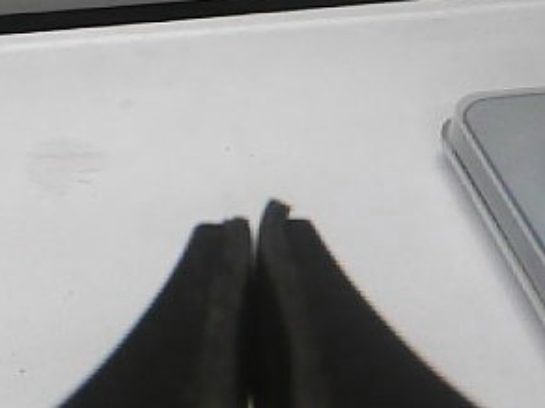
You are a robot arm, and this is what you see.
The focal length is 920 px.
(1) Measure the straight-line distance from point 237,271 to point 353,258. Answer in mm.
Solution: 339
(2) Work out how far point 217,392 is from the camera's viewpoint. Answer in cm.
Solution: 7.7
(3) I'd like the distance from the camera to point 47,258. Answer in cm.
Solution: 42.6
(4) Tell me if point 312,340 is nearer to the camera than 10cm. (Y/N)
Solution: Y
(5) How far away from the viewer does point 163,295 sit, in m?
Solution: 0.095
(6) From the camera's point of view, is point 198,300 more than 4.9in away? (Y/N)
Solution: N
